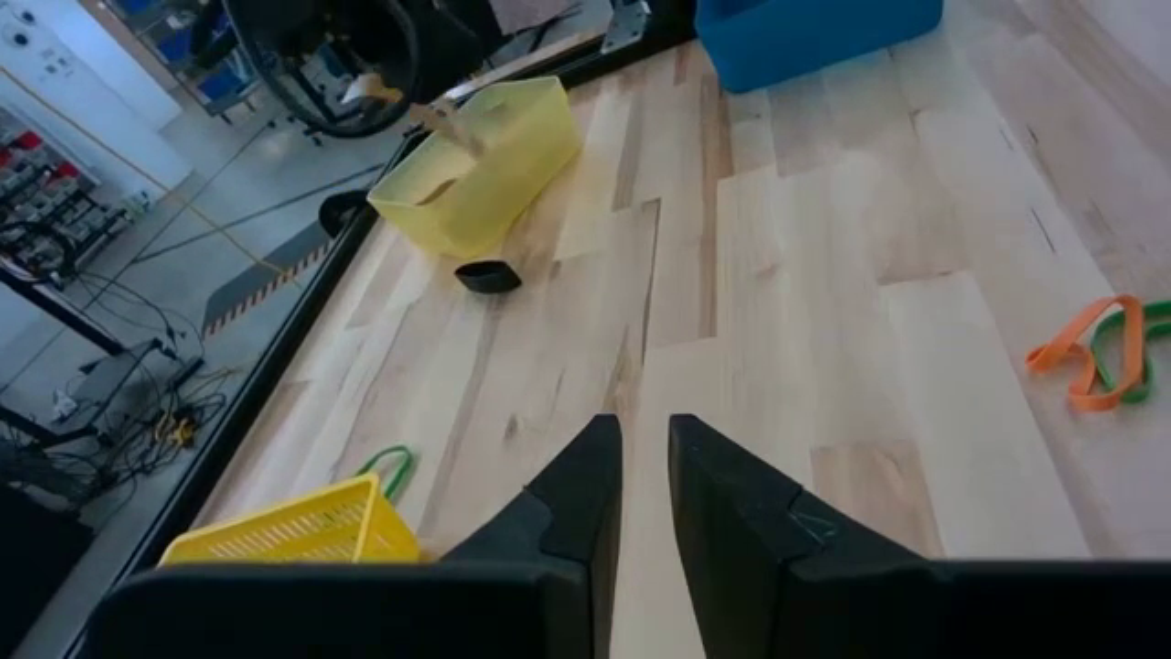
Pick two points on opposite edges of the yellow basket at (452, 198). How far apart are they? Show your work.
Real size ≈ 19.3 cm
Edge pixels: (410, 238), (564, 95)
Size in the image = √((564 − 410)² + (238 − 95)²) = 210 px
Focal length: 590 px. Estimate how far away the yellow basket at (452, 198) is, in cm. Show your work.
Distance = focal length × real size / size in the image = 590 × 19.3 / 210 = 54.2 cm
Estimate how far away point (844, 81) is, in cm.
45.6
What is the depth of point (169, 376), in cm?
288.6
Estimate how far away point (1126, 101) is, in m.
0.320
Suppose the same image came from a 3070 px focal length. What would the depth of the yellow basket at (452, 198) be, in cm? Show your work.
Distance = focal length × real size / size in the image = 3070 × 19.3 / 210 = 282.1 cm
